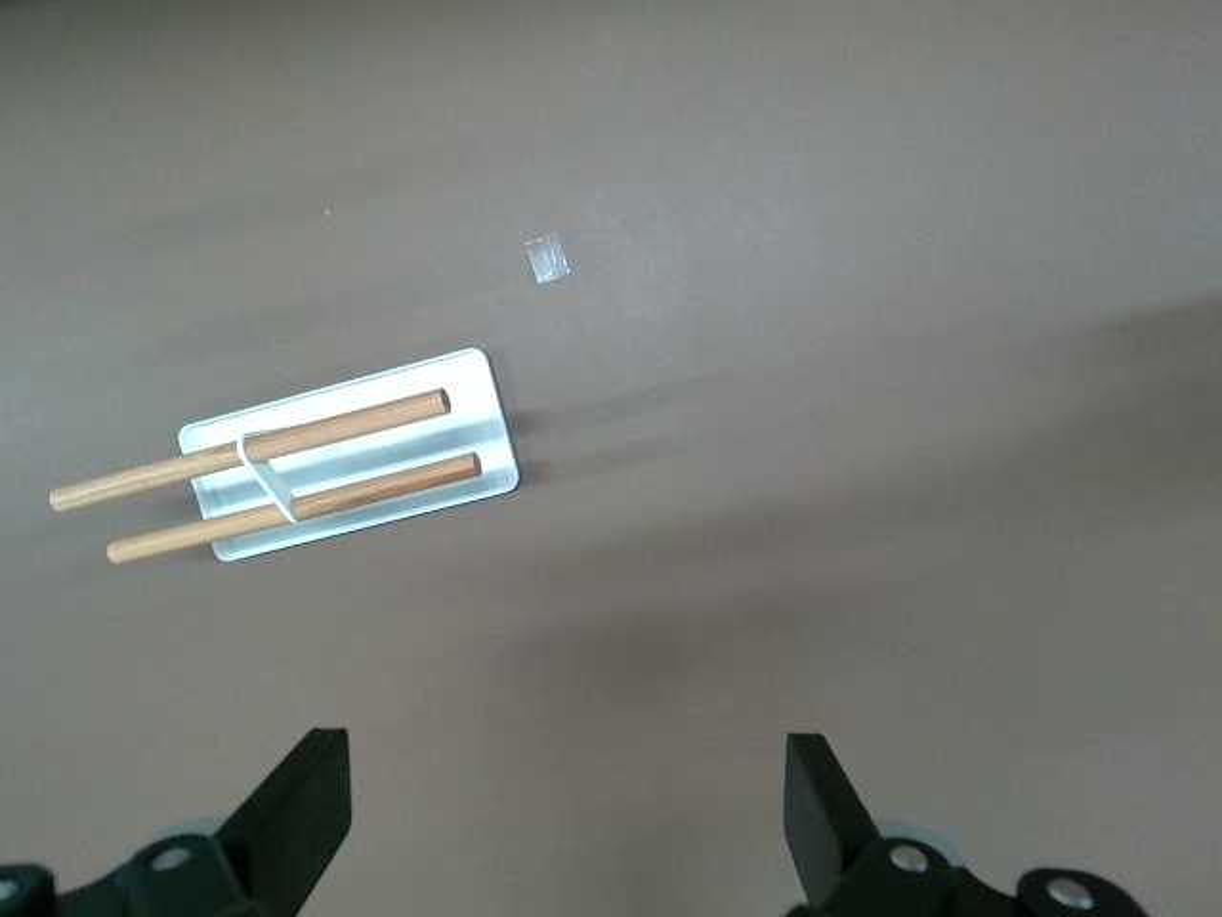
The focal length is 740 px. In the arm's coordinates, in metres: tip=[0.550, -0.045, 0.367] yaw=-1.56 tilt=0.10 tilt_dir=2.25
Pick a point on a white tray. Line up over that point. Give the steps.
White tray: pixel (472, 428)
Going straight down, the gripper lands at: (642, 476)
Error right in the image ≈ -0.122 m
Error up in the image ≈ 0.036 m
Image right, in the arm's axes = (cos(yaw), sin(yaw)) = (cos(-1.56), sin(-1.56)) = (0.011, -1.000)
Image up, in the arm's axes = (-sin(yaw), cos(yaw)) = (1.000, 0.011)
Move = error right * image right + error up * image up = -0.122 * (0.011, -1.000) + 0.036 * (1.000, 0.011) = (0.035, 0.122) m
Target = tip + move = (0.550, -0.045) + (0.035, 0.122) = (0.585, 0.077) m
Length of the move = sqrt(0.035^2 + 0.122^2) = 0.127 m
Lined up before the move (within 0.02 m)? 0.127 >= 0.02, so no
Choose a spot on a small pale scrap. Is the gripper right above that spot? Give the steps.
Small pale scrap: pixel (548, 262)
Going straight down, the gripper lands at: (642, 476)
Error right in the image ≈ -0.064 m
Error up in the image ≈ 0.152 m
Image right, in the arm's axes = (cos(yaw), sin(yaw)) = (cos(-1.56), sin(-1.56)) = (0.011, -1.000)
Image up, in the arm's axes = (-sin(yaw), cos(yaw)) = (1.000, 0.011)
Move = error right * image right + error up * image up = -0.064 * (0.011, -1.000) + 0.152 * (1.000, 0.011) = (0.151, 0.066) m
Target = tip + move = (0.550, -0.045) + (0.151, 0.066) = (0.701, 0.021) m
Length of the move = sqrt(0.151^2 + 0.066^2) = 0.165 m
Lined up (within 0.02 m)? 0.165 >= 0.02, so no
